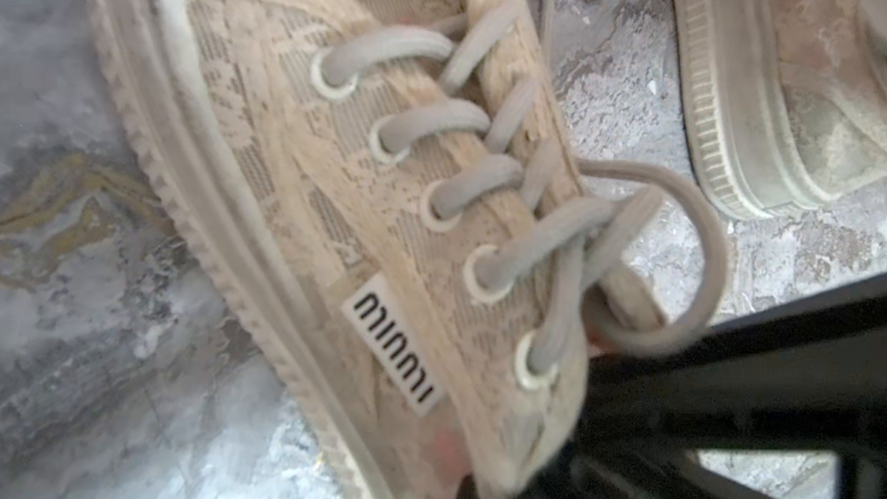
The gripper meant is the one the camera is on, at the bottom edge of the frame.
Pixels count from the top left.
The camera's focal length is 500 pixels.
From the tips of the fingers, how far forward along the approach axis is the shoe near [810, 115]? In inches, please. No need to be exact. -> About 5 inches along the axis.
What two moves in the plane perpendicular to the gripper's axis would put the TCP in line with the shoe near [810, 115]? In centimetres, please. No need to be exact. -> Aligning the claw with the shoe near [810, 115] in the gripper's own frame takes 13 centimetres to the right and 3 centimetres up.
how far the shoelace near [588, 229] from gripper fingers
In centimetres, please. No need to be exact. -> Approximately 5 centimetres.
